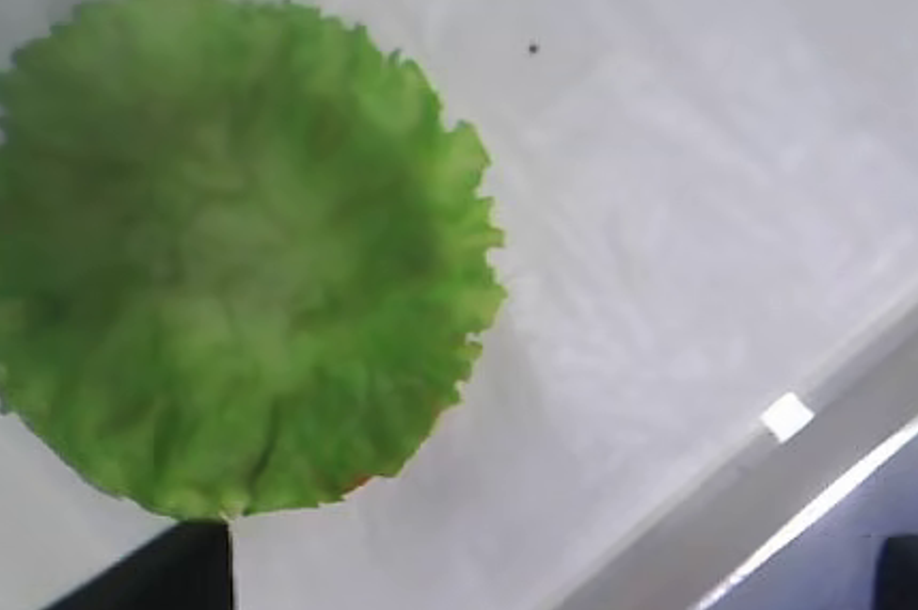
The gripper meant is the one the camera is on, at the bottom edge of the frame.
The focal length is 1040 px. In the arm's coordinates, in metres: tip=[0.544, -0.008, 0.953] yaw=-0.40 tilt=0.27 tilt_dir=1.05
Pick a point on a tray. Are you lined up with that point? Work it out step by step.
Tray: at (884, 370)
Going straight down, the gripper lands at: (544, 408)
Gap right in the image ≈ 0.087 m
Gap up in the image ≈ 0.009 m
Image right, in the arm's axes = (cos(yaw), sin(yaw)) = (cos(-0.40), sin(-0.40)) = (0.921, -0.389)
Image up, in the arm's axes = (-sin(yaw), cos(yaw)) = (0.389, 0.921)
Move = gap right · image right + gap up · image up = 0.087 · (0.921, -0.389) + 0.009 · (0.389, 0.921) = (0.084, -0.026) m
Goal = tip + move = (0.544, -0.008) + (0.084, -0.026) = (0.628, -0.034) m
Length of the move = √(0.084² + (-0.026)²) = 0.088 m
Lined up (within 0.02 m)? 0.088 ≥ 0.02, so no
